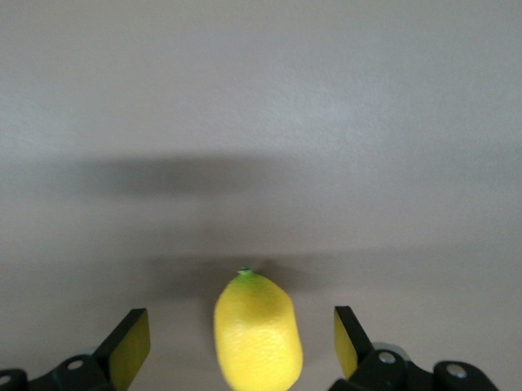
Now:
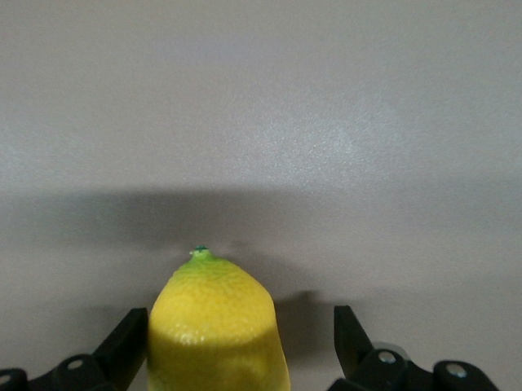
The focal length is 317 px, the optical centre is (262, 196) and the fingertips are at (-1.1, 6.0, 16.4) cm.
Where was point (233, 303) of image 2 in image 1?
[270, 306]
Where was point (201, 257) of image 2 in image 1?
[246, 275]
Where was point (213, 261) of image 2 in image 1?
[254, 277]
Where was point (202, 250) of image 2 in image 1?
[247, 270]
